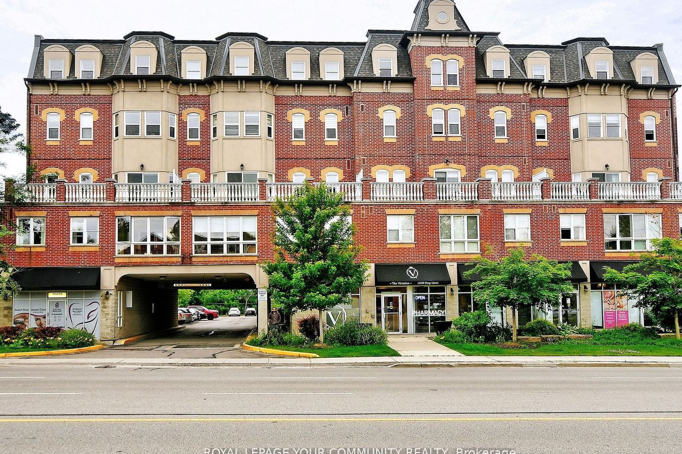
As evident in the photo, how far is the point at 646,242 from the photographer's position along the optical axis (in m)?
31.8

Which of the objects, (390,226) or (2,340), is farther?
(390,226)

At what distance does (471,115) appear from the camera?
35.3m

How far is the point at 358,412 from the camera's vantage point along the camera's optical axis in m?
11.1

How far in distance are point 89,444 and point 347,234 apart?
1797cm

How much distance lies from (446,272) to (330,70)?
573 inches

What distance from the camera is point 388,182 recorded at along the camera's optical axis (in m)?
31.8

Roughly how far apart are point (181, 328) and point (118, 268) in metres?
15.6

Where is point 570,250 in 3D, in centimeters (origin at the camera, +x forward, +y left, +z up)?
(3163, -1215, -126)

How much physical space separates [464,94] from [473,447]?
1159 inches

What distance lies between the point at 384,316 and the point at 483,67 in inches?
669

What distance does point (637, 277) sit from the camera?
85.2 ft

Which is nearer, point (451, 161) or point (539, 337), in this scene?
point (539, 337)

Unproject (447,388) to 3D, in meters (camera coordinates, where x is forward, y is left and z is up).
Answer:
(14.54, -2.58, -3.89)

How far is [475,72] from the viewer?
36.1 m

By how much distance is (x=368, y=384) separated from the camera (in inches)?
597

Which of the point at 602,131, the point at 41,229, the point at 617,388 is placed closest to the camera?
the point at 617,388

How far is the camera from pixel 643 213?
3187 cm

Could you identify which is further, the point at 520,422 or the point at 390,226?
the point at 390,226

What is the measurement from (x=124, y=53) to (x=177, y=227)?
12.5 metres

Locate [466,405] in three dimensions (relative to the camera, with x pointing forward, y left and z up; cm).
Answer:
(1191, -249, -353)

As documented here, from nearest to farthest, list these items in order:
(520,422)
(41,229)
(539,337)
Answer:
(520,422) < (539,337) < (41,229)

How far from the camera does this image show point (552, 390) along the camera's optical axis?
552 inches
